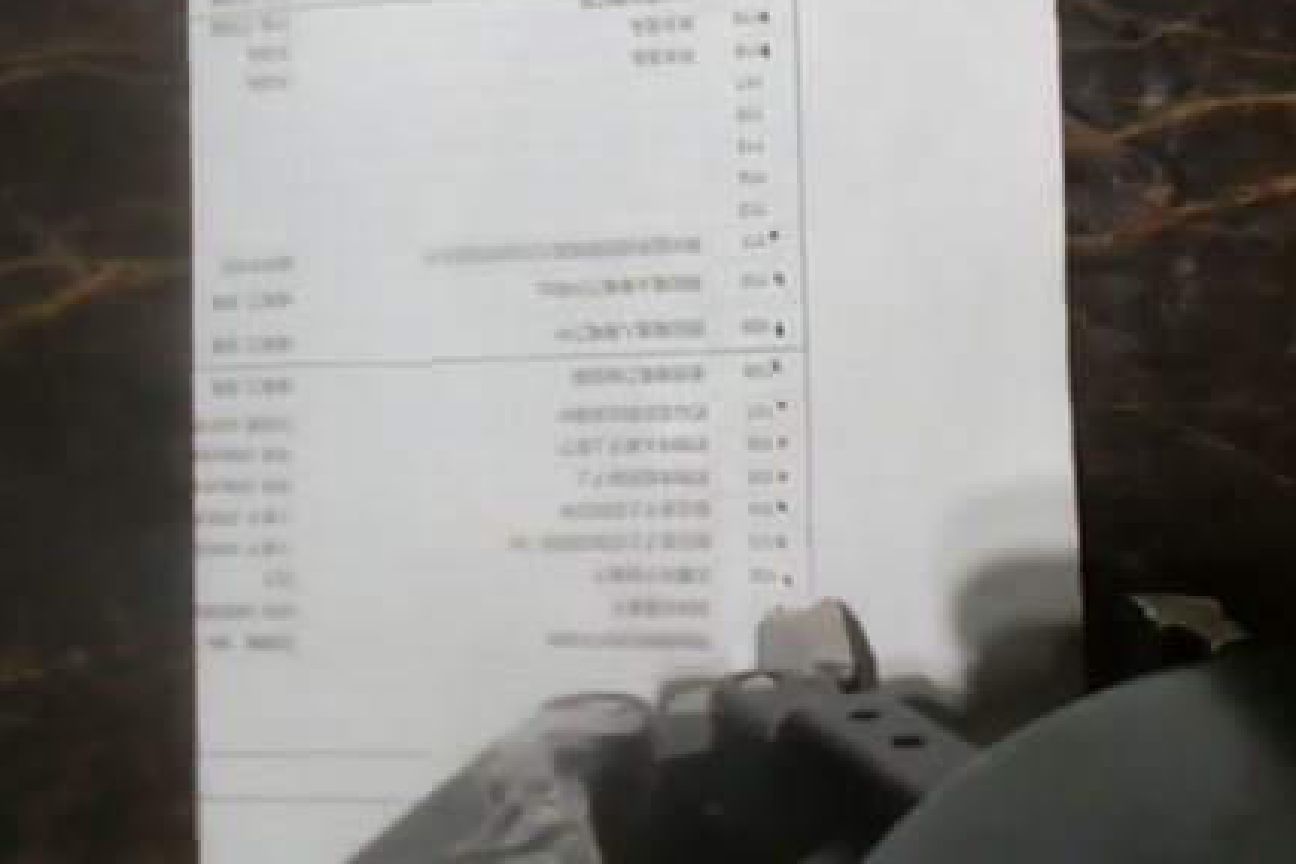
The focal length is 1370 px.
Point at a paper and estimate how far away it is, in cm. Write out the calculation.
Pixel: (625, 138)
Edge pixels: (197, 316), (1064, 305)
Apparent size = sqrt((1064 - 197)^2 + (316 - 305)^2) = 867 px
True size: about 15.0 cm
Depth = focal length * true size / apparent size = 1370 * 15.0 / 867 = 23.7 cm
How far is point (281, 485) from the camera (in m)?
0.24
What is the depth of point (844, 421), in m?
0.23
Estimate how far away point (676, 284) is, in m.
0.23
